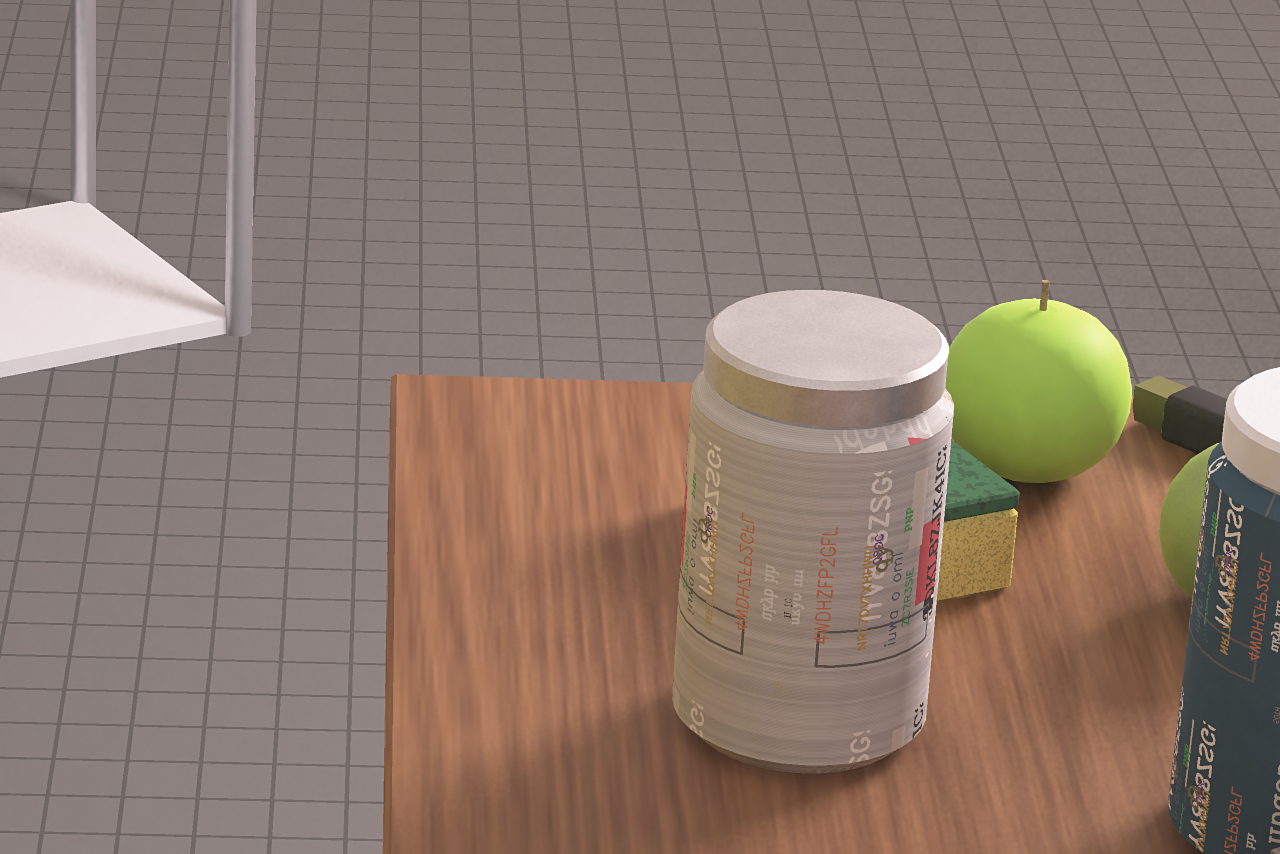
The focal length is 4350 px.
Distance of the plug seen at <1180, 413> from the lens in m? -> 1.48 m
Tell me if the jar seen at <812, 530> is farther away than the surface at <37, 297>. -> no
Which is farther away in this picture, the surface at <669, 427> or the surface at <1265, 425>? -> the surface at <669, 427>
Could you estimate how far the surface at <839, 363> is from the camera in m? -> 1.22 m
quick q: the surface at <925, 512> farther from cam than the surface at <236, 109>? -> no
